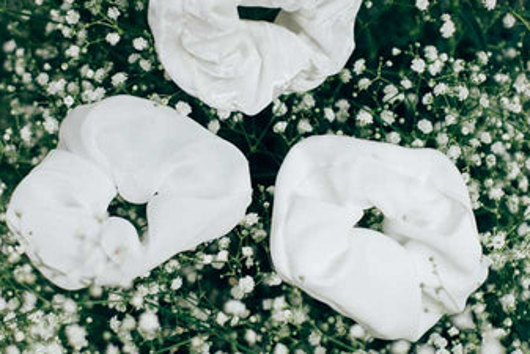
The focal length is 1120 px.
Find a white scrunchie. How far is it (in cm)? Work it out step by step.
Location: (137, 173)
Edges: (14, 230), (241, 154)
Size in pixels = √((241 − 14)² + (230 − 154)²) = 239 px
Real size ≈ 11.0 cm
Distance from the camera = focal length × real size ÷ size in pixels = 1120 × 11.0 ÷ 239 = 51.5 cm
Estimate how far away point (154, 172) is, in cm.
52.6
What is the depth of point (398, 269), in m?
0.500
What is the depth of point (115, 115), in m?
0.531
